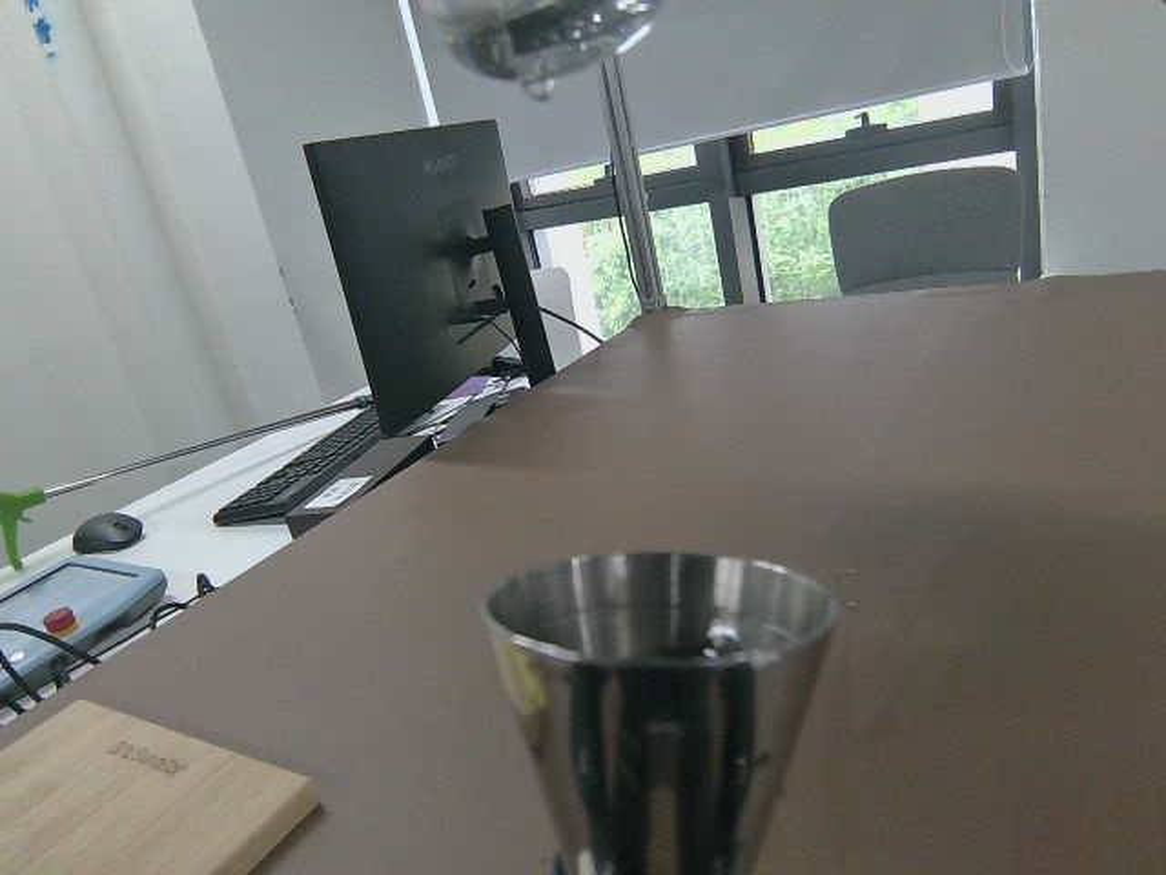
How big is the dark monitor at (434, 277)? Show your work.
Physical size ≈ 31.4 cm
Edge pixels: (398, 131), (461, 382)
Size in the image = sqrt((461 - 398)^2 + (382 - 131)^2) = 259 px
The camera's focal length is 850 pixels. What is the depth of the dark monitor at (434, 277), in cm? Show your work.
Depth = focal length * physical size / size in the image = 850 * 31.4 / 259 = 103.1 cm
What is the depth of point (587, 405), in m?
1.002
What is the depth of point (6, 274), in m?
2.354
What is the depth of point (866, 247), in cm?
221.5
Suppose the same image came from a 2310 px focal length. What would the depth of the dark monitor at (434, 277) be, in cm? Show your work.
Depth = focal length * physical size / size in the image = 2310 * 31.4 / 259 = 280.1 cm
